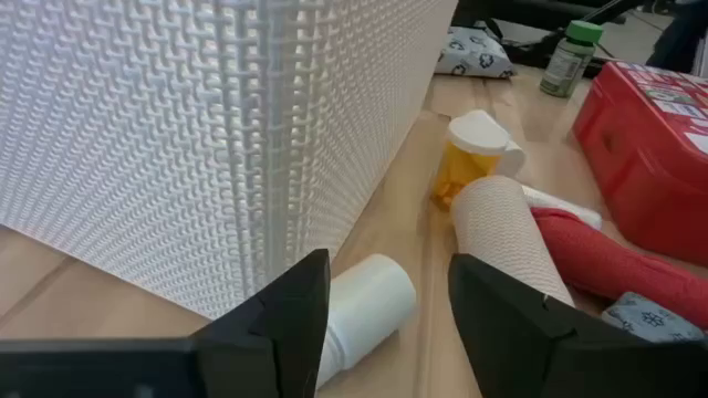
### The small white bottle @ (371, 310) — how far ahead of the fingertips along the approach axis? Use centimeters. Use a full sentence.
The forward offset of the small white bottle @ (371, 310) from the gripper's fingertips along the gripper's pointing direction is 6.3 cm.

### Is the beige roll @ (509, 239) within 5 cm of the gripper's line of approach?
nope

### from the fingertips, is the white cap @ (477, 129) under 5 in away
nope

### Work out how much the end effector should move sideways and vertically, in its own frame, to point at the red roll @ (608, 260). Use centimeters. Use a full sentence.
In the gripper's frame, pointing the fingers straight at the red roll @ (608, 260) calls for a shift of 17.1 cm right and 7.1 cm down.

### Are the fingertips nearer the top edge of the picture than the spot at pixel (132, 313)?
Yep.

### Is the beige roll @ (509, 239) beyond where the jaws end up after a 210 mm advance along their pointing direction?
nope

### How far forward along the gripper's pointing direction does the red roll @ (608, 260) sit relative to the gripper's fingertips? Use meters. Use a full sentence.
Along the gripper's pointing direction, the red roll @ (608, 260) lies ahead of the fingertips by 0.130 m.

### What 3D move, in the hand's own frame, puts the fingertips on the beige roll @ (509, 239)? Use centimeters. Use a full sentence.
Measured from the fingertips in gripper coordinates, the beige roll @ (509, 239) lies 9.0 cm right, 4.8 cm down and 11.8 cm forward.

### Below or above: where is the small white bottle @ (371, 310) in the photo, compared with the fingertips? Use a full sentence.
The small white bottle @ (371, 310) appears below the fingertips in the photo.

